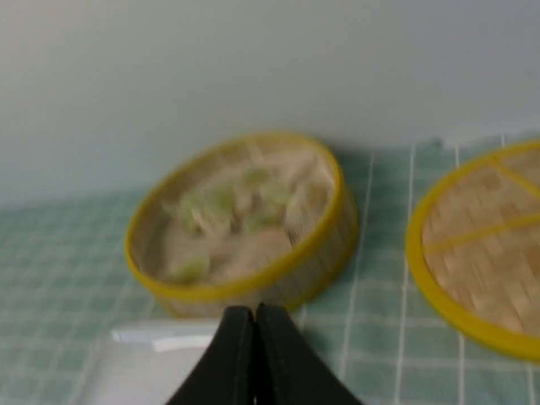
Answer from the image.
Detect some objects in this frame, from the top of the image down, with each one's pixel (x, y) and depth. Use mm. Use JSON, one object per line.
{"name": "green vegetable", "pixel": [255, 177], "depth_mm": 623}
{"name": "green vegetable", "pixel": [274, 193], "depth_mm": 578}
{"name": "green vegetable", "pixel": [222, 199], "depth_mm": 599}
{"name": "green vegetable", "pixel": [267, 216], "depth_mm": 565}
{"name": "green vegetable", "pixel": [185, 219], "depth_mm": 619}
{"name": "round woven basket", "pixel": [321, 252], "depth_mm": 491}
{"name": "green vegetable", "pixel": [194, 269], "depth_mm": 567}

